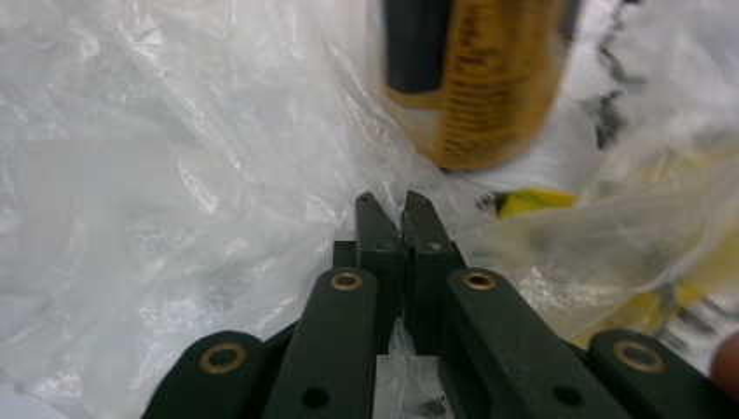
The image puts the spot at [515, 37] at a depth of 3.4 in.
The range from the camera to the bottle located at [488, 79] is 3.8 in.
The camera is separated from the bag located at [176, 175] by 4.8 in.
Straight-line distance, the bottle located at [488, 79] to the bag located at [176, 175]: 3.9 in.
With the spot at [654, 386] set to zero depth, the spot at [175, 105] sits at 3.1 in.
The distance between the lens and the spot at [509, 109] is 4.1 in.
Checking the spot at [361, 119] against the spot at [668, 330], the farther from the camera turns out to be the spot at [361, 119].
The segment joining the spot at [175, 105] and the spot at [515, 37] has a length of 4.3 in.
